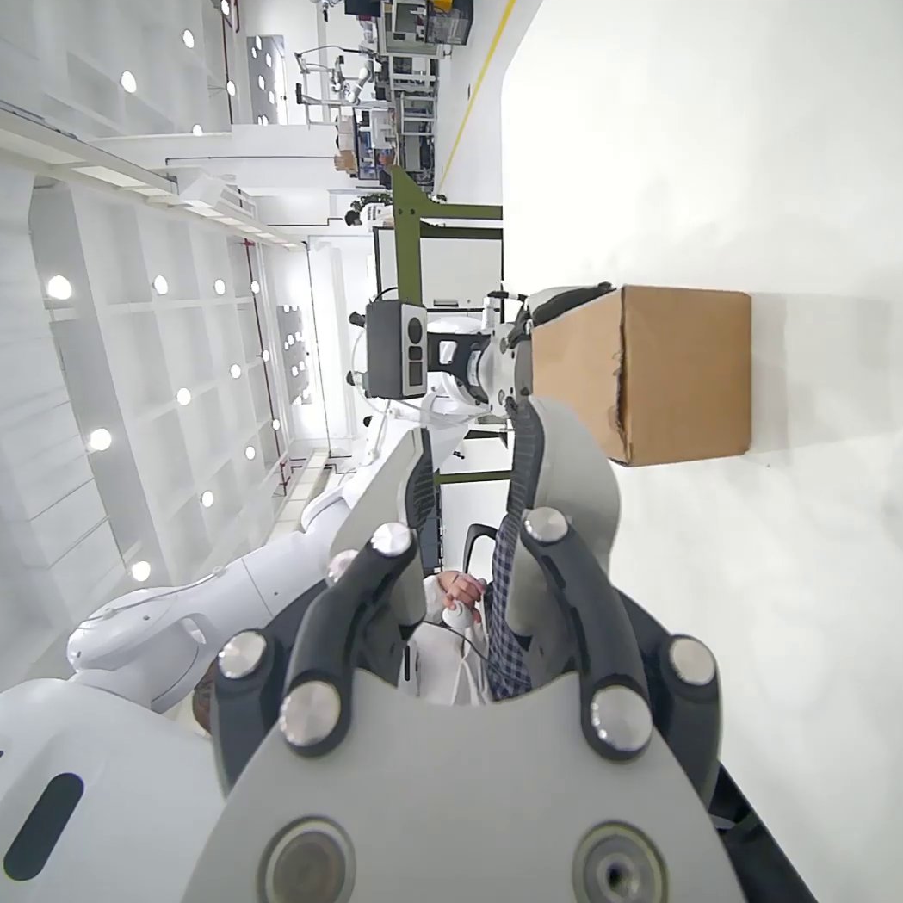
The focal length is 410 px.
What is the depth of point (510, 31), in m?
1.850
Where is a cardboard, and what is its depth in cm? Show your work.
Location: (654, 368)
Endpoints: (641, 287), (641, 465)
Size in pixels = 465 - 287 = 178 px
Physical size: about 8.2 cm
Depth = focal length * physical size / size in pixels = 410 * 8.2 / 178 = 18.9 cm
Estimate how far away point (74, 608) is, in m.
3.370
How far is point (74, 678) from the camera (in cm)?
37.6
